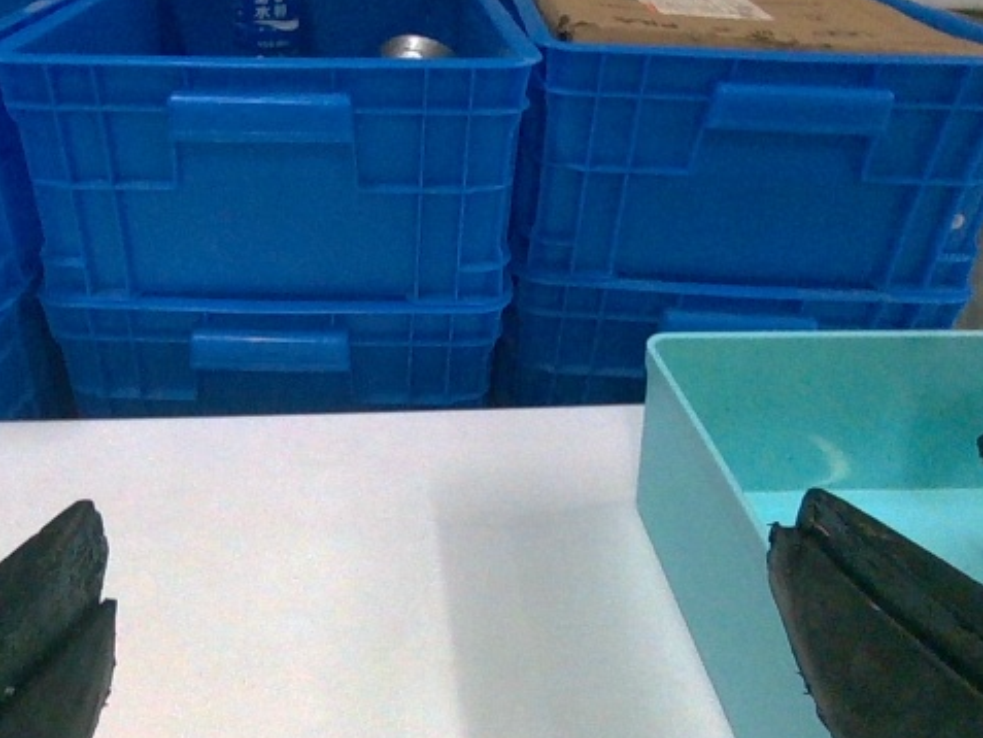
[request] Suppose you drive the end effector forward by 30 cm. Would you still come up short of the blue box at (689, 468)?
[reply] No
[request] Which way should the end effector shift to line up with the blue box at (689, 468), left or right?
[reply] Right
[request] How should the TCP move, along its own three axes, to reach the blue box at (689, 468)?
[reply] Right: 12.7 cm, down: 16.7 cm, forward: 20.3 cm
